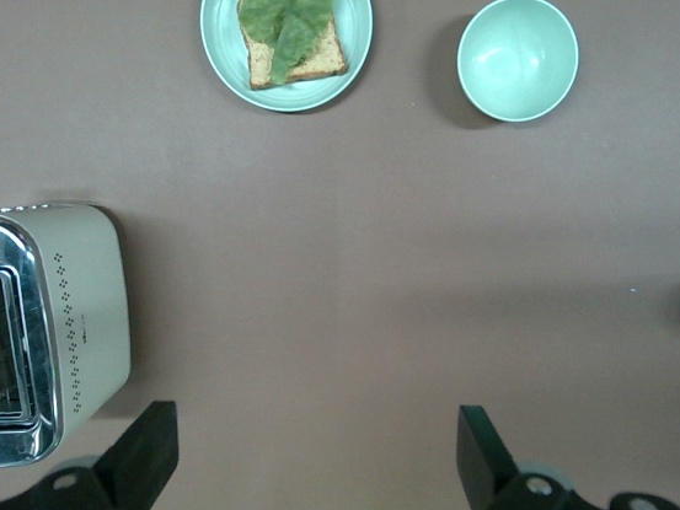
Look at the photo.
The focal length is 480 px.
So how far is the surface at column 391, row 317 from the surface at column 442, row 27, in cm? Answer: 36.7 centimetres.
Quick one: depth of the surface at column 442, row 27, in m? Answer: 0.569 metres.
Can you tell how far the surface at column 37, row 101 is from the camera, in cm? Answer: 58.8 centimetres.
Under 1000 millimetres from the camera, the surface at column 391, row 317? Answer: Yes.
